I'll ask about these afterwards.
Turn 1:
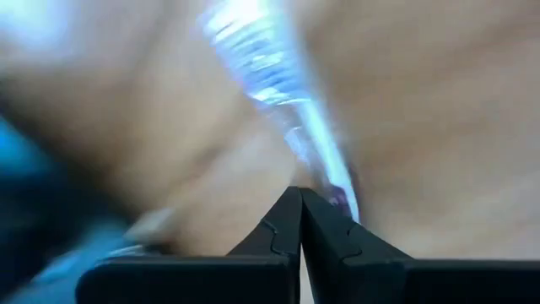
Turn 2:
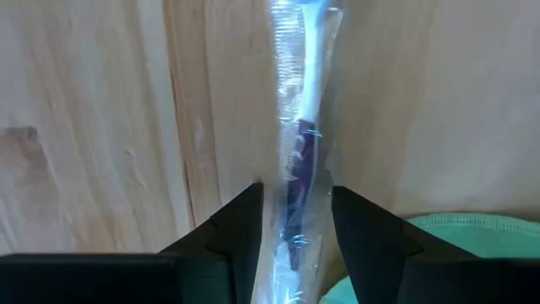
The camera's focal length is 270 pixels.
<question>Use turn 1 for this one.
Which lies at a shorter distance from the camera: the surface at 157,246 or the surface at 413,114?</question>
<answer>surface at 413,114</answer>
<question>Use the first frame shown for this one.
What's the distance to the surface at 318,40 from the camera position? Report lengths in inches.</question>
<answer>3.1</answer>
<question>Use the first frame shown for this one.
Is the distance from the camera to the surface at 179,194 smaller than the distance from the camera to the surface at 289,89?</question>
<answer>No</answer>
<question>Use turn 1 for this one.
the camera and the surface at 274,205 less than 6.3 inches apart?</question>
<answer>Yes</answer>
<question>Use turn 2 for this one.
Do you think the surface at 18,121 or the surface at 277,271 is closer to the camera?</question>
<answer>surface at 18,121</answer>
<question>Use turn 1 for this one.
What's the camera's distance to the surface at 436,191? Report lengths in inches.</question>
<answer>3.5</answer>
